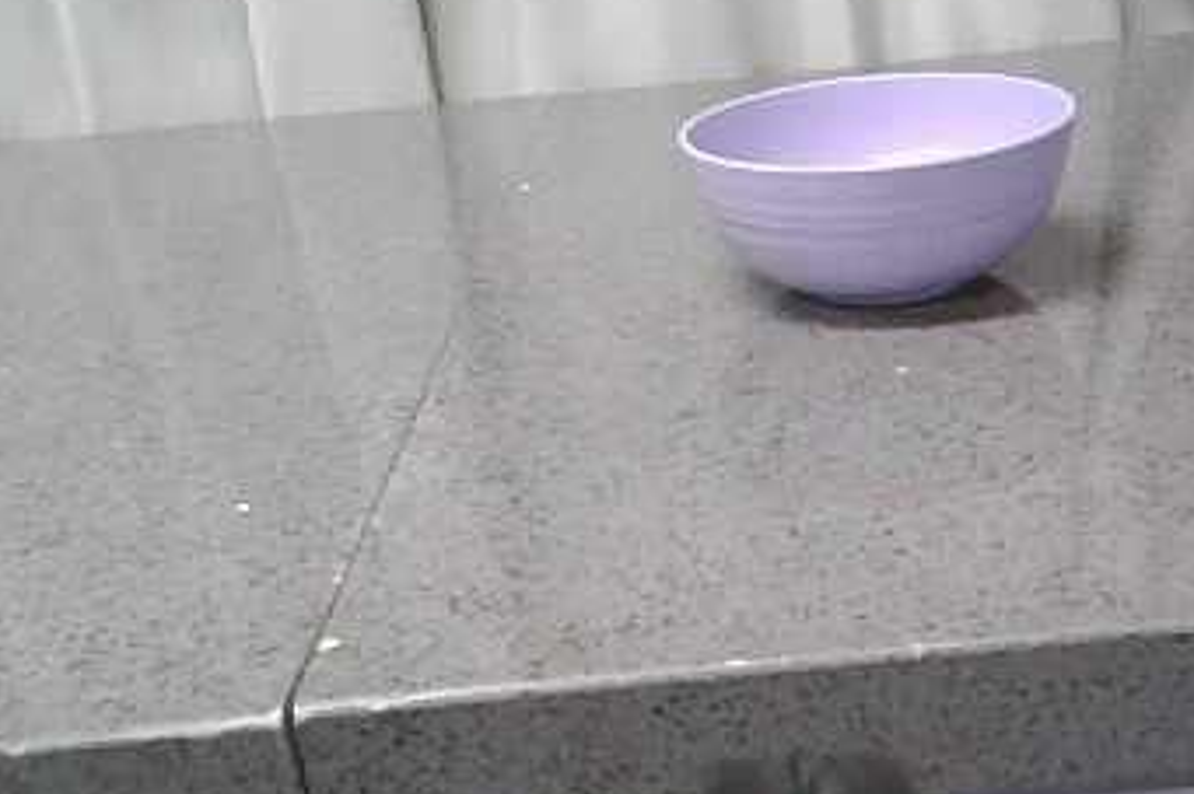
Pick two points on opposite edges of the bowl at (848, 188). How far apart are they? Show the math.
Actual size: about 11.4 cm
Edges: (698, 188), (1055, 188)
Size in pixels = 1055 - 698 = 357 px
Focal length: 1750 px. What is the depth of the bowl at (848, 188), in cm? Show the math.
Distance = focal length * actual size / size in pixels = 1750 * 11.4 / 357 = 55.9 cm
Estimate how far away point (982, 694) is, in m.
0.38
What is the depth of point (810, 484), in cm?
46.0
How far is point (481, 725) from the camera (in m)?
0.38
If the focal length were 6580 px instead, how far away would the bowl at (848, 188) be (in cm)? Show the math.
Distance = focal length * actual size / size in pixels = 6580 * 11.4 / 357 = 210.1 cm
